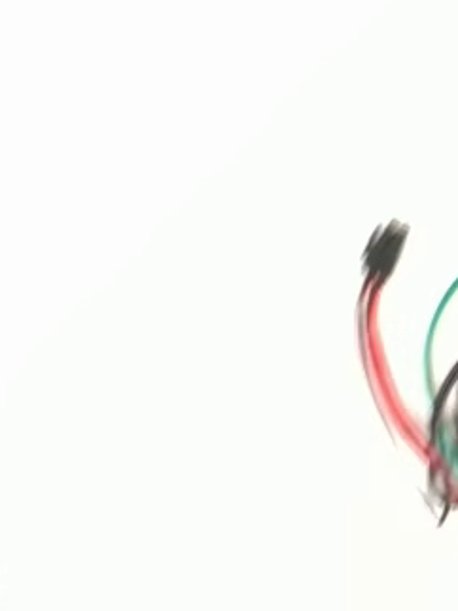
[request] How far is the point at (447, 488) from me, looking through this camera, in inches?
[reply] approximately 13.7in
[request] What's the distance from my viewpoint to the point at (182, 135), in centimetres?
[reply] approximately 38.9cm
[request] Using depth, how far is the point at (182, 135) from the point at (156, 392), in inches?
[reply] approximately 5.3in
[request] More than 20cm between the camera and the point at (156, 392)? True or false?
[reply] true
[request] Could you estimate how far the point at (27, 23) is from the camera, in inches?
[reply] approximately 16.4in
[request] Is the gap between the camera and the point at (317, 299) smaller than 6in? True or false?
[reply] false
